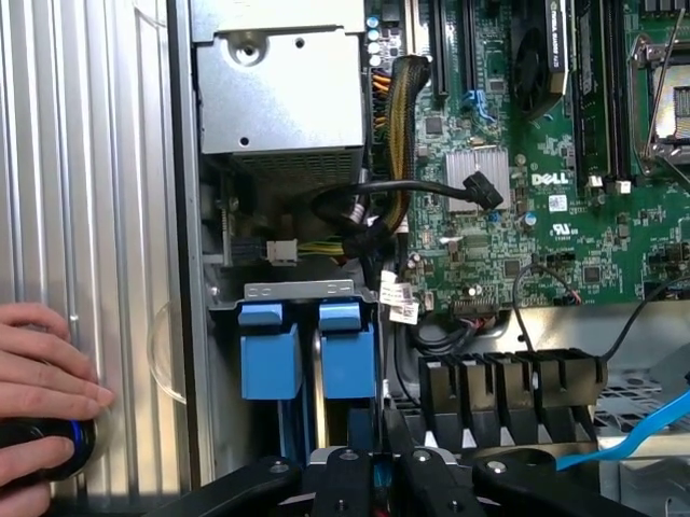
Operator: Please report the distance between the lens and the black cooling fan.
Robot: ~9.7 in
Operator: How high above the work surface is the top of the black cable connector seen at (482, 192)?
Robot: ~3.4 in
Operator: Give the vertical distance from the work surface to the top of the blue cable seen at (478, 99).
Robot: ~1.3 in
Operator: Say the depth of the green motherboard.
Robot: ~12.0 in
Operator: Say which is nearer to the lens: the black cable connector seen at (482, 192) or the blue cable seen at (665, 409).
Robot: The blue cable
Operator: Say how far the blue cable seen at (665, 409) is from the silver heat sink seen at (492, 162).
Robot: ~7.1 in
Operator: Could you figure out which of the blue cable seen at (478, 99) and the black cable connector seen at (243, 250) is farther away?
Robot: The blue cable
